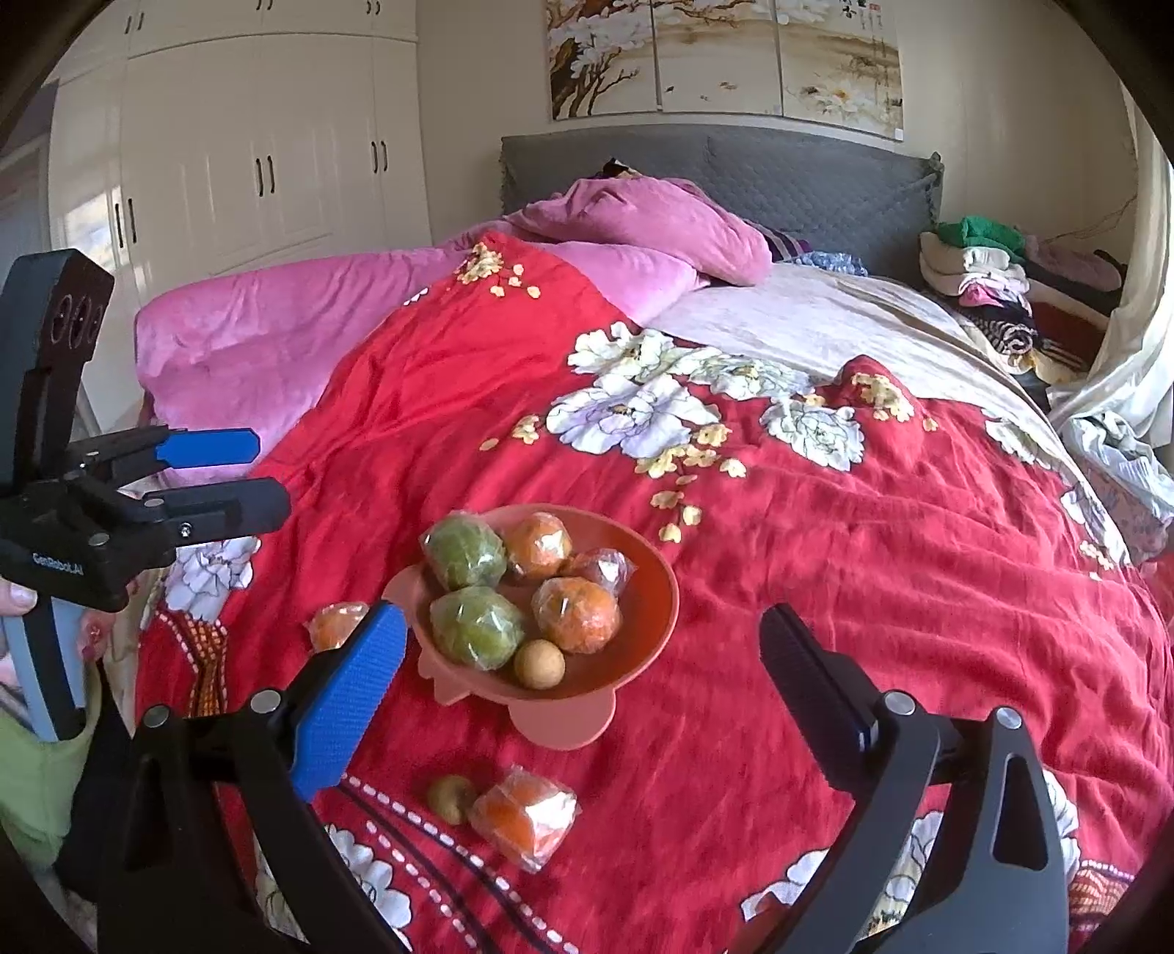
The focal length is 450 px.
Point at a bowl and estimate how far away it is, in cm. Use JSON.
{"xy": [564, 717], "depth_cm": 17.6}
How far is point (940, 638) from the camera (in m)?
0.18
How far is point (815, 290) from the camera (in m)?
1.00
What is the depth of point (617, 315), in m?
0.58
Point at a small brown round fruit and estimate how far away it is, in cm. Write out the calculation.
Position in the image: (540, 667)
Edge pixels: (513, 664), (565, 664)
Size in pixels = 565 - 513 = 52 px
True size ~ 2.5 cm
Distance = focal length * true size / size in pixels = 450 * 2.5 / 52 = 21.6 cm
